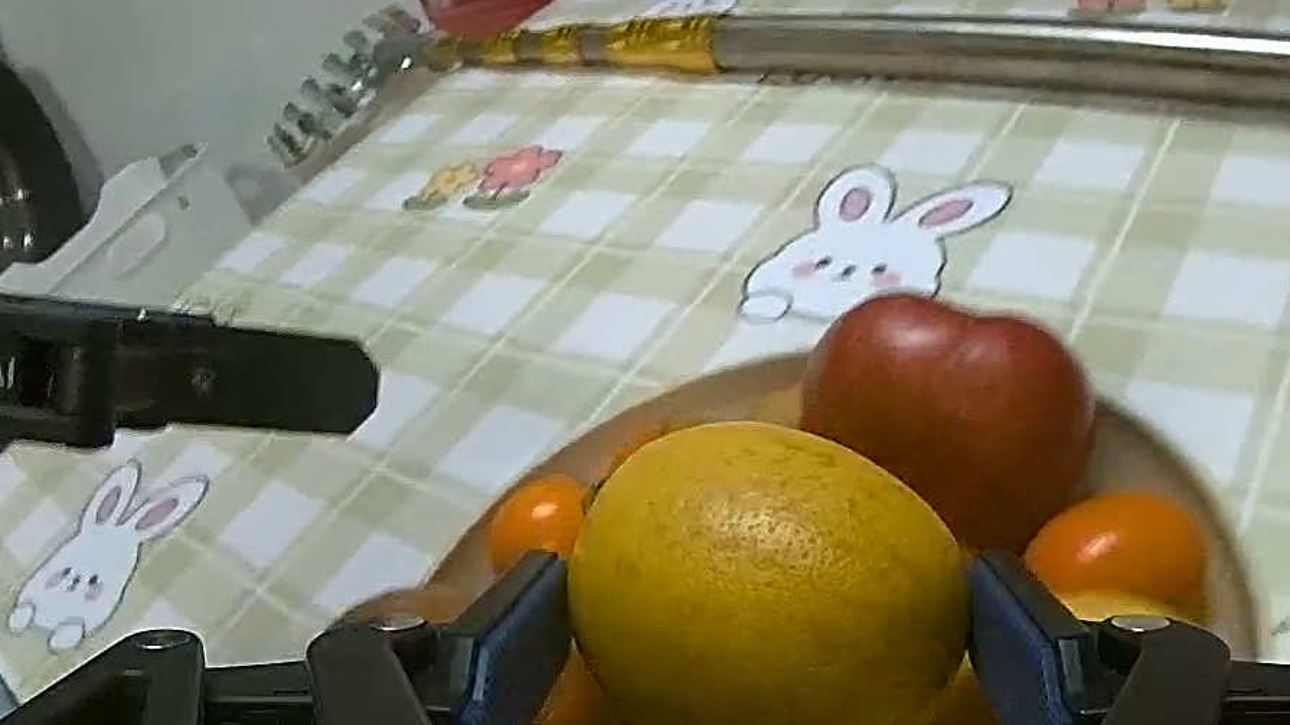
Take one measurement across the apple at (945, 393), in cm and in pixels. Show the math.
True span ≈ 6.5 cm
Edges: (841, 317), (1079, 490)
Apparent span = sqrt((1079 - 841)^2 + (490 - 317)^2) = 294 px
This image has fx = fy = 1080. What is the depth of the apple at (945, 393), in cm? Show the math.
Distance from the camera = focal length * true span / apparent span = 1080 * 6.5 / 294 = 23.9 cm
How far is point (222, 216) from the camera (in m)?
1.25
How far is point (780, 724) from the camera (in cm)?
11.9
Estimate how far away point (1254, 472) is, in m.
0.25
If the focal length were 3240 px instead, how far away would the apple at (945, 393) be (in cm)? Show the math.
Distance from the camera = focal length * true span / apparent span = 3240 * 6.5 / 294 = 71.6 cm
